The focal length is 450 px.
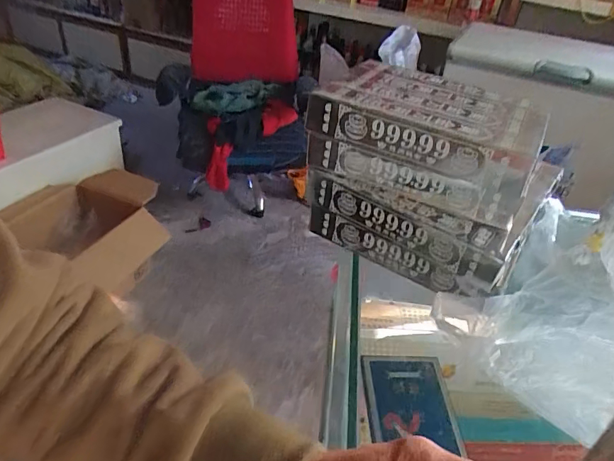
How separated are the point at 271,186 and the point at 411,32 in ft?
3.22

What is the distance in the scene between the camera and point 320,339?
156.2 centimetres

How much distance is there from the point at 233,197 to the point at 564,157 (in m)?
1.42

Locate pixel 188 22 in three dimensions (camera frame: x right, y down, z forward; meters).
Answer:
(-0.633, -1.109, 2.407)

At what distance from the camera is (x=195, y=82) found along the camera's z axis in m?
1.81

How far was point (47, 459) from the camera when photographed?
27.2cm

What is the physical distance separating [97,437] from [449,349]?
0.52 metres

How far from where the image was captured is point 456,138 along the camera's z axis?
1.403 ft

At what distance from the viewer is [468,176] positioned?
456 mm

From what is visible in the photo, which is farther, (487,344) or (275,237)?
(275,237)

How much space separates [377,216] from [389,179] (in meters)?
0.04

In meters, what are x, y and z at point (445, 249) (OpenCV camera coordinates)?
(0.142, 0.019, 0.462)

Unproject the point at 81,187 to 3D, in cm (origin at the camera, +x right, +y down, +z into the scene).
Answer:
(-82.3, -15.6, 164.6)

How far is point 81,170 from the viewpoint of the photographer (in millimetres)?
1758

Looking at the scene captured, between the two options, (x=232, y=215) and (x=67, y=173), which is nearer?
(x=67, y=173)

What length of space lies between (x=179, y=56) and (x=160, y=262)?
4.278 ft

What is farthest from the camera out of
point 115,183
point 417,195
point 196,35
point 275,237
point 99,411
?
point 196,35

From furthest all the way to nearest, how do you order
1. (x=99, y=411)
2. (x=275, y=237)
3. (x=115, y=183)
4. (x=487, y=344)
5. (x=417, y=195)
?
(x=275, y=237)
(x=115, y=183)
(x=417, y=195)
(x=487, y=344)
(x=99, y=411)

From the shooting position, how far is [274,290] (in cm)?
176.9

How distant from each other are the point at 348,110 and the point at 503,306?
0.26 meters

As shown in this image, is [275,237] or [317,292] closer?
[317,292]

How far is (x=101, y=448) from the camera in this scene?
0.886ft

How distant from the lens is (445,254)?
463mm
